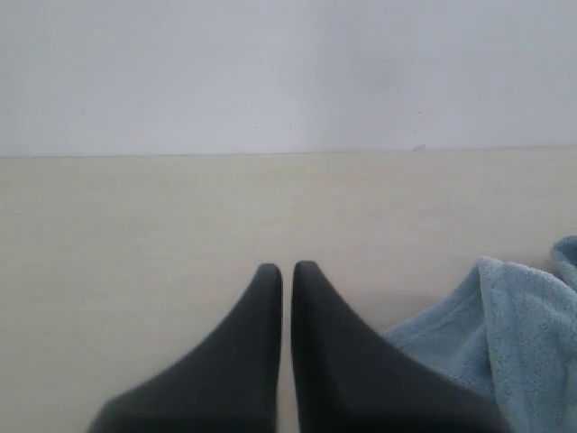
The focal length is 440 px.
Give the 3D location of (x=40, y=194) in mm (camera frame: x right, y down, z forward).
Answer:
(-309, -3, 561)

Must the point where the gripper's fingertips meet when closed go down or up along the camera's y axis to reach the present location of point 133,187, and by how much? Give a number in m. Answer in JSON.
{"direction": "up", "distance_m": 0.044}

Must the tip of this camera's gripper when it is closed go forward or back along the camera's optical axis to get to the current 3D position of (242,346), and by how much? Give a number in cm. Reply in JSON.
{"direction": "back", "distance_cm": 4.6}

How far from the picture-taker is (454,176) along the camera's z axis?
2.164ft

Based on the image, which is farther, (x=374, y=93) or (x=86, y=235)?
(x=374, y=93)

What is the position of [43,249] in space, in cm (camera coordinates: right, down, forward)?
(-25.2, 5.5, 46.4)

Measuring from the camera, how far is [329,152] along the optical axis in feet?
2.364

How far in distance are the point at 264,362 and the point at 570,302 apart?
1.169 ft

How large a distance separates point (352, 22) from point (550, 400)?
50.2 cm

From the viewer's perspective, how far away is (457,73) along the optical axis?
0.684m

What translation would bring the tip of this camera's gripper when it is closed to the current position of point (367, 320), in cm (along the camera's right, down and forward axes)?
(6.9, 7.7, 27.1)

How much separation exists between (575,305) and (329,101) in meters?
0.433

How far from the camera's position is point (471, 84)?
2.289 feet

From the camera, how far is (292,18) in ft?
1.984

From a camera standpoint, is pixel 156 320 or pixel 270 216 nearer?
pixel 156 320

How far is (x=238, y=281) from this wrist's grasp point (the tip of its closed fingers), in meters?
0.316

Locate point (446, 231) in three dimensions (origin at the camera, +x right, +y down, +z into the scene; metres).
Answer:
(0.188, 0.041, 0.525)

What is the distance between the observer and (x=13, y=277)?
0.425m

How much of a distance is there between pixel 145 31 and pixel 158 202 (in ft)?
0.743

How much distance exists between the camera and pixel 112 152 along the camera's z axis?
0.663 m

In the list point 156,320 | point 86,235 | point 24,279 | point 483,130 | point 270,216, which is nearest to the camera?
point 156,320

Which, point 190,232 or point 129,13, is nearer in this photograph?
point 190,232

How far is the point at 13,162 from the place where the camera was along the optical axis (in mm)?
631

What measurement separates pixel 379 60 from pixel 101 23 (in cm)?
38.2

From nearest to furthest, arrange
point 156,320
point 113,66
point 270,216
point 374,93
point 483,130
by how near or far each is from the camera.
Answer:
point 156,320 < point 270,216 < point 113,66 < point 374,93 < point 483,130

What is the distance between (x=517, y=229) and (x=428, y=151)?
0.241 metres

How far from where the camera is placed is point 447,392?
0.059 meters
